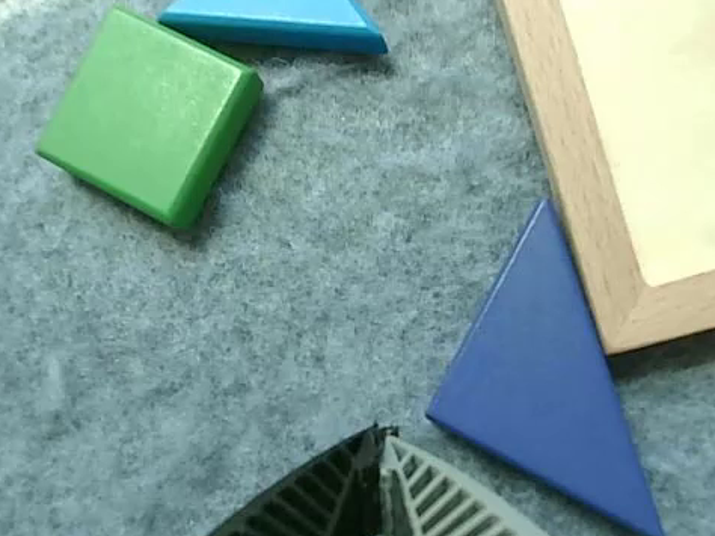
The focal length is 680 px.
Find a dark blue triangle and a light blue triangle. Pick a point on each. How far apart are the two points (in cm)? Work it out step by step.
Dark blue triangle: pixel (539, 378), depth ≈ 12.4 cm
Light blue triangle: pixel (279, 15), depth ≈ 13.5 cm
Difference in the image plane ≈ 8.6 cm
Depth difference = 13.5 − 12.4 = 1.1 cm
Distance = √(difference in the image plane² + depth difference²) = √(8.6² + 1.1²) = 8.7 cm
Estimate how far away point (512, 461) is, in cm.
12.4
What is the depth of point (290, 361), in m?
0.14
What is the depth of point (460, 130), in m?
0.14
